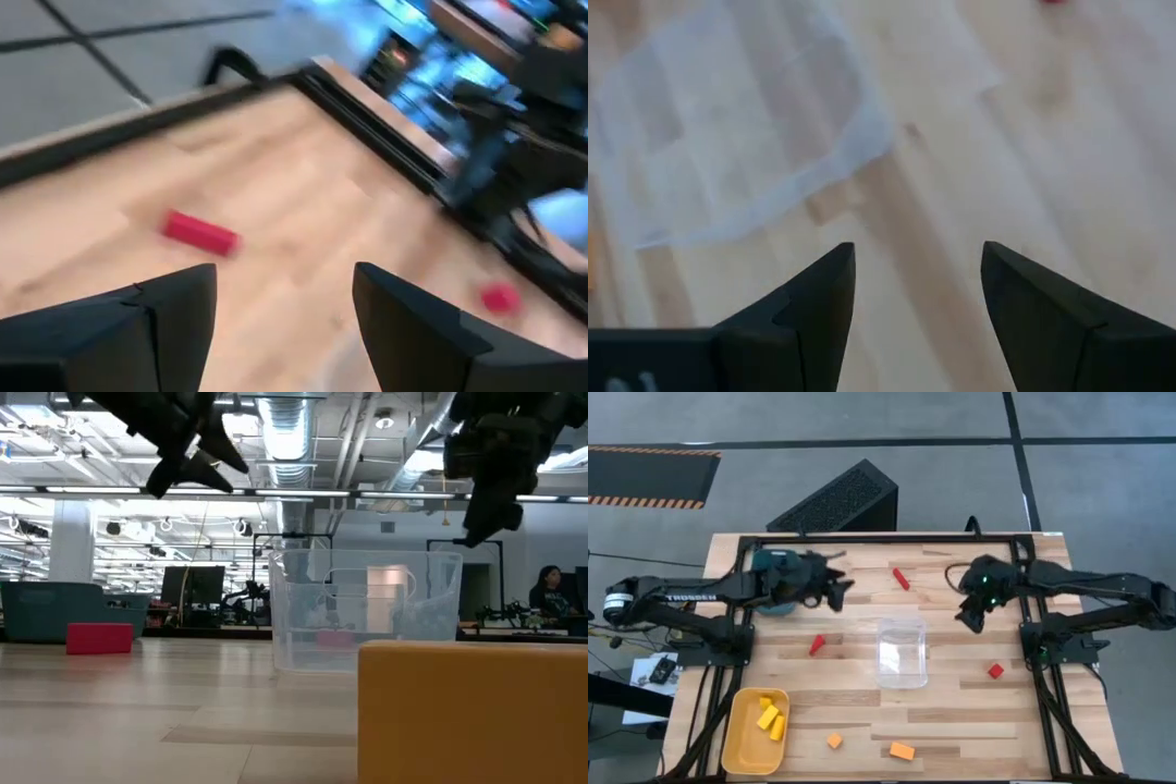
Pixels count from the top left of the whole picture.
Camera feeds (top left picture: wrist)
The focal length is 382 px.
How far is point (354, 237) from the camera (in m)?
0.479
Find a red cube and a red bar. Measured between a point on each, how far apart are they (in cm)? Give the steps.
Red cube: at (500, 298), depth ≈ 47.7 cm
Red bar: at (201, 230), depth ≈ 37.1 cm
Gap across the image ≈ 37.5 cm
Depth gap = 47.7 − 37.1 = 10.6 cm
Straight-line distance = √(gap across the image² + depth gap²) = √(37.5² + 10.6²) = 39.0 cm
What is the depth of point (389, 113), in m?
0.731
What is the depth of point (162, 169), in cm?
43.0
